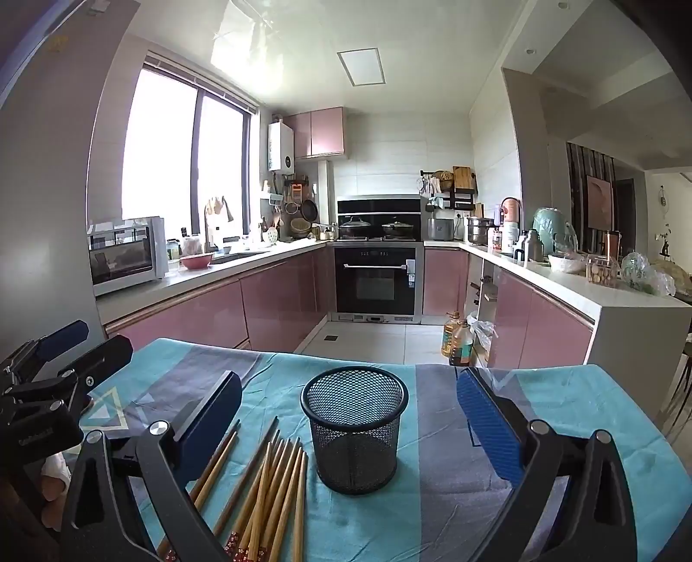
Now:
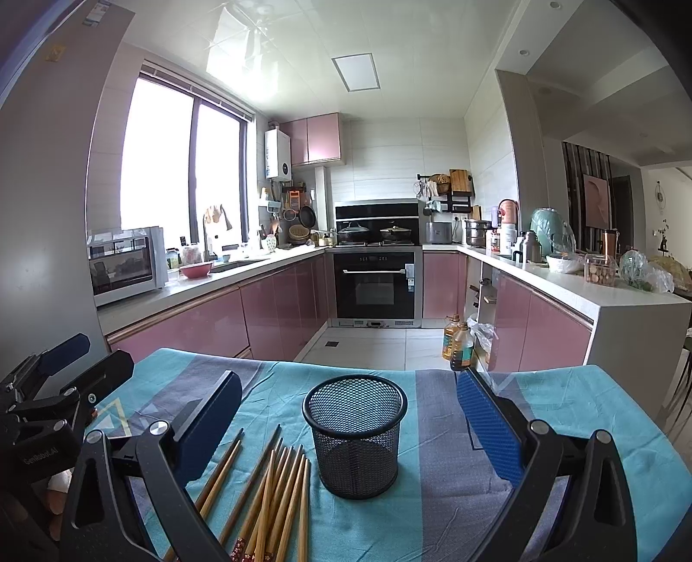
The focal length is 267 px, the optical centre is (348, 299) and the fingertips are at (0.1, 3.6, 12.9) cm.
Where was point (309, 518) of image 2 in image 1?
[305, 512]
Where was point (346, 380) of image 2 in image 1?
[346, 372]
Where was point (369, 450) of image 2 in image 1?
[367, 444]
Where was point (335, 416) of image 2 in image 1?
[334, 408]
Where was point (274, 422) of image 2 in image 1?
[272, 414]
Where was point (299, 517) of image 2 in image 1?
[295, 511]
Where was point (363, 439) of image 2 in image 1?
[362, 432]
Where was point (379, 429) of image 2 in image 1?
[378, 422]
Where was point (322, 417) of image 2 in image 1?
[321, 409]
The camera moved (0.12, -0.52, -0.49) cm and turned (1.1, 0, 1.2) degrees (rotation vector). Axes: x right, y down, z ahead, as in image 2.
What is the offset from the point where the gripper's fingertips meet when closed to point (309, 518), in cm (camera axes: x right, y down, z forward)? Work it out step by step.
In image 1: (305, 512)
Lens distortion: too large to triangulate
Estimated depth ≈ 17.9 cm
Right of the camera ≈ -3.5 cm
Down from the camera ≈ 19.9 cm
From the fingertips = (right, down, depth) - fingertips = (-3.5, 19.9, 17.9) - (0.1, 3.6, 12.9) = (-3.6, 16.3, 5.0) cm
Between the fingers? no
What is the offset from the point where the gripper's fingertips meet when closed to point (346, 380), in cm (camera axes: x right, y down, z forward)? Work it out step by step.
In image 1: (346, 372)
Lens distortion: small
Without the rotation = (346, 372) rotated by (-1.1, 0, -1.2) degrees = (348, 378)
Parallax in x = 348 - 346 = 2 px, too small to triangulate
Estimated depth ≈ 25.1 cm
Right of the camera ≈ -0.1 cm
Down from the camera ≈ 7.9 cm
From the fingertips = (right, down, depth) - fingertips = (-0.1, 7.9, 25.1) - (0.1, 3.6, 12.9) = (-0.2, 4.3, 12.2) cm
Between the fingers? no
